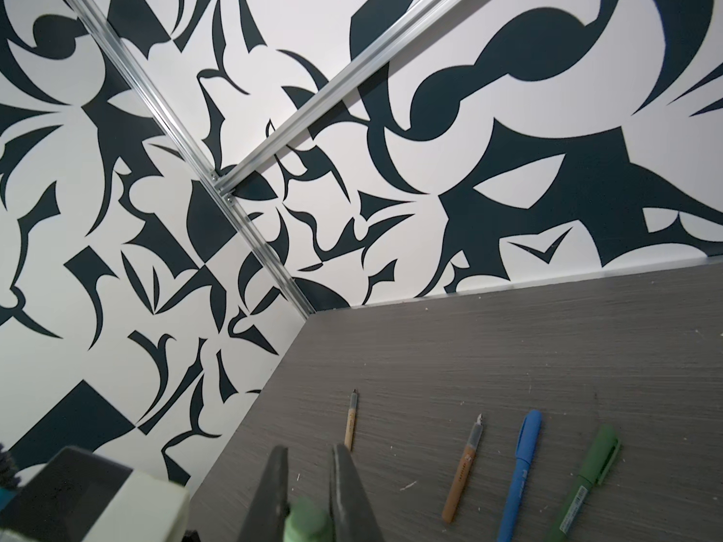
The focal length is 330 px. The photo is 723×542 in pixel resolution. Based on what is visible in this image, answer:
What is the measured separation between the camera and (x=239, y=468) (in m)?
0.577

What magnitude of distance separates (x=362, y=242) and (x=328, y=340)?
22.5 cm

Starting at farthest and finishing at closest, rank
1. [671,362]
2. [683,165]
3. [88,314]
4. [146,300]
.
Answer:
[146,300] > [88,314] > [683,165] > [671,362]

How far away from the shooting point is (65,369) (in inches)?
19.92

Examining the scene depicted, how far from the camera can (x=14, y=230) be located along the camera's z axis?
1.567ft

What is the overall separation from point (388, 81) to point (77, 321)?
672 mm

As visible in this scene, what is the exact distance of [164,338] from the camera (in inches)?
25.47

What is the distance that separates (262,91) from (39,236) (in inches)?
18.85

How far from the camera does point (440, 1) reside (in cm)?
41.0

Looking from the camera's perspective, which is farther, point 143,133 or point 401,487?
point 143,133

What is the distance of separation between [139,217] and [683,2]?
2.767 ft

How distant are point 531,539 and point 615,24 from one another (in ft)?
1.611

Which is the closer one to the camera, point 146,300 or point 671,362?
point 671,362

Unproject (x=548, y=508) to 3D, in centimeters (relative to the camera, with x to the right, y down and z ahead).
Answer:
(17.2, 21.1, 33.8)

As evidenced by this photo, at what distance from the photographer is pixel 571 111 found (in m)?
0.456

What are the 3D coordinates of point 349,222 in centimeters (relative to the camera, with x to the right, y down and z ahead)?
(-3.3, -9.7, 70.2)

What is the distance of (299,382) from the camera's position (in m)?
0.687

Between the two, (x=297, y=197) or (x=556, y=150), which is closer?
(x=556, y=150)

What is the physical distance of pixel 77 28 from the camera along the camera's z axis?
23.86 inches

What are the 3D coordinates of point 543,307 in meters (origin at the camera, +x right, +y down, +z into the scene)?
(0.259, 0.051, 0.526)

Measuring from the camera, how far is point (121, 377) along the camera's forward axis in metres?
0.573

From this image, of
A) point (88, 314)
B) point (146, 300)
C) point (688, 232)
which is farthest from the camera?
point (146, 300)

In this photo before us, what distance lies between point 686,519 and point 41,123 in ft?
3.269
